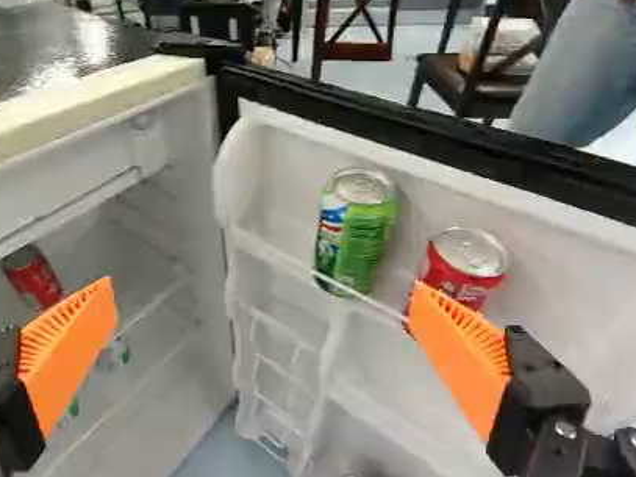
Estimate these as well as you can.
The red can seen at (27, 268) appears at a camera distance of 55.8 cm.
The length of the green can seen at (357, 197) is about 10.0 cm.
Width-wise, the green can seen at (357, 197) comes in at 5.9 cm.
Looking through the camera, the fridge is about 55.8 cm away.
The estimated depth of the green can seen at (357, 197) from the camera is 29.8 cm.
